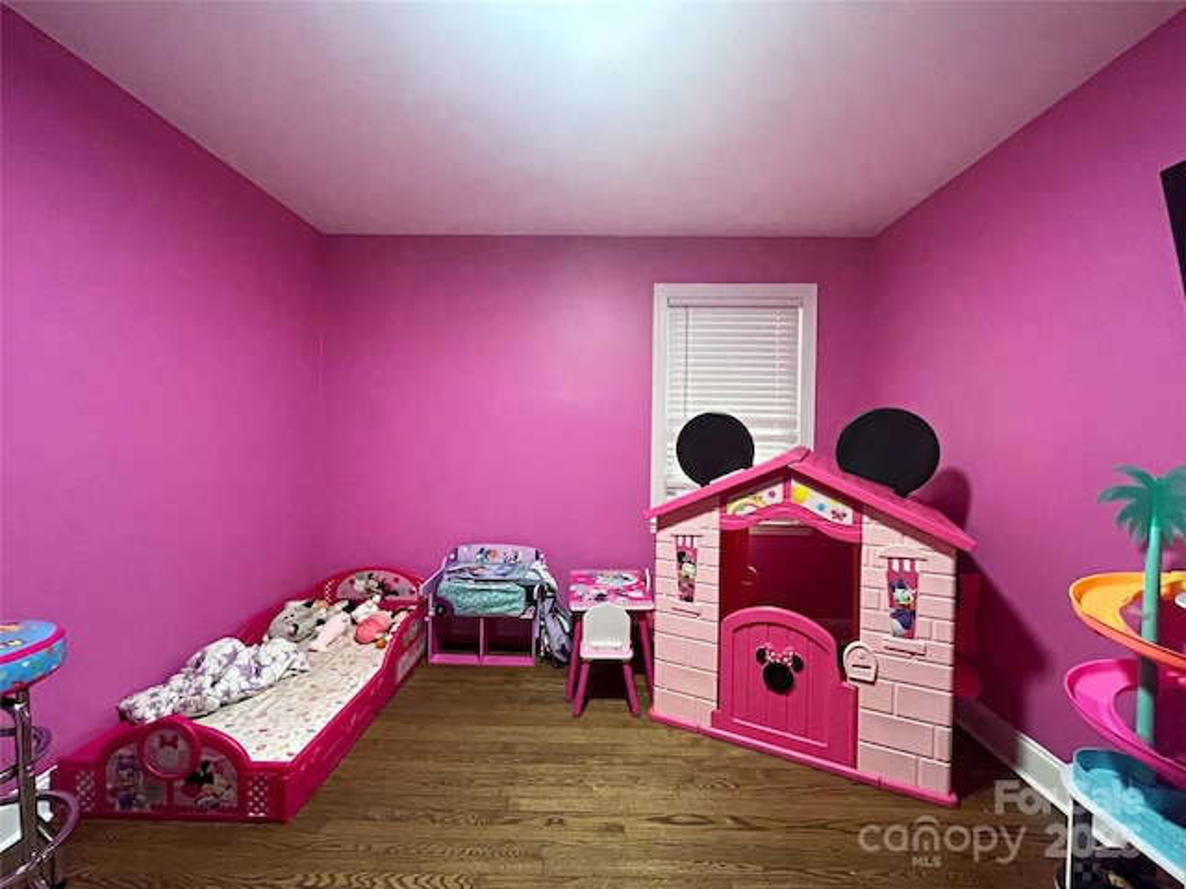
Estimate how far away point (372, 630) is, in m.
2.604
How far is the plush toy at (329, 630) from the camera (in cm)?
262.4
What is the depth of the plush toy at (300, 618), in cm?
256.4
